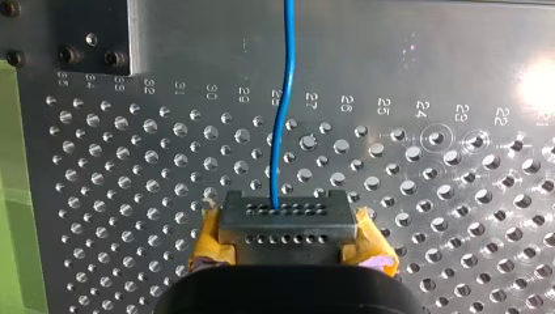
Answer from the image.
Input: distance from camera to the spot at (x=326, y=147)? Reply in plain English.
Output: The z-distance from the camera to the spot at (x=326, y=147) is 23.0 centimeters.
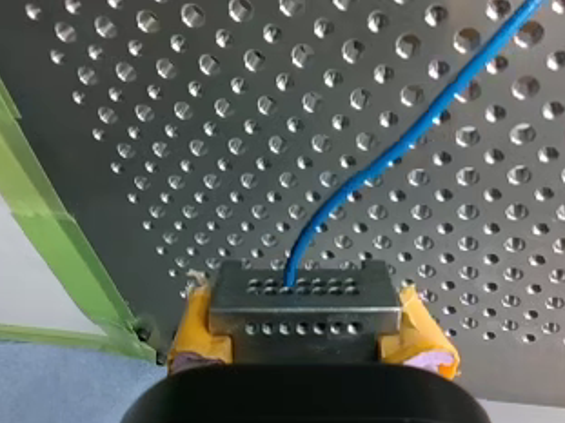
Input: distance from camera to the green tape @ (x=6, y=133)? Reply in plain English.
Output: The z-distance from the camera to the green tape @ (x=6, y=133) is 28.9 centimeters.
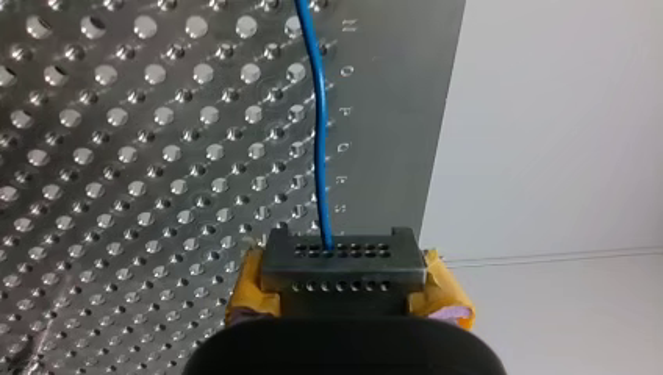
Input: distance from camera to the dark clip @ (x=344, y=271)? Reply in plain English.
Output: The z-distance from the camera to the dark clip @ (x=344, y=271) is 12.7 centimeters.
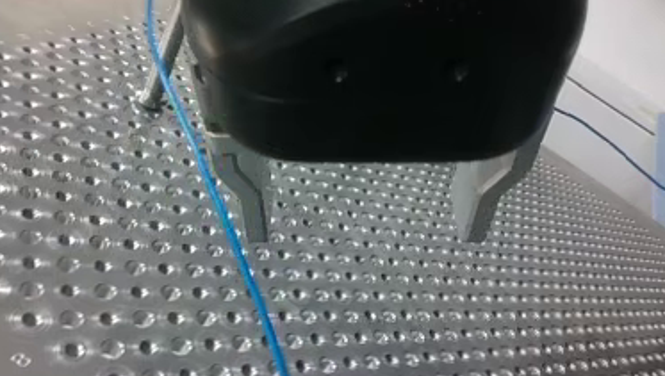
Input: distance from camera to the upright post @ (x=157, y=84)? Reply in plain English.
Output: The z-distance from the camera to the upright post @ (x=157, y=84) is 34.6 centimeters.
